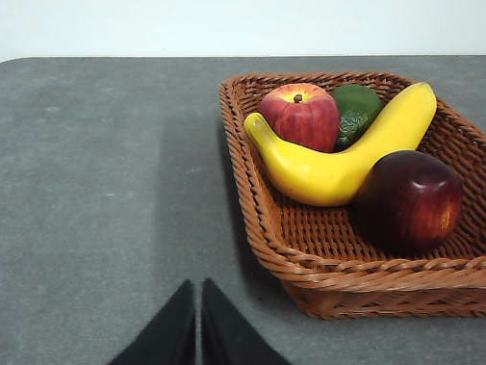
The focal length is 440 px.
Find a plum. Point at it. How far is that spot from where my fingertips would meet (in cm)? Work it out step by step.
Where the fingertips would meet: at (202, 292), depth ≈ 12.3 cm
Plum: at (408, 200), depth ≈ 26.7 cm
Forward = object depth - fingertip depth = 26.7 - 12.3 = 14.4 cm
Right of the fingertips ≈ 12.7 cm
Down from the fingertips ≈ -2.2 cm
Straight-line distance = sqrt(forward^2 + right^2 + down^2) = sqrt(14.4^2 + 12.7^2 + (-2.2)^2) = 19.3 cm
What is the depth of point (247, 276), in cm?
28.8
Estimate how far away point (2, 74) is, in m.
0.63
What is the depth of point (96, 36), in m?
0.67
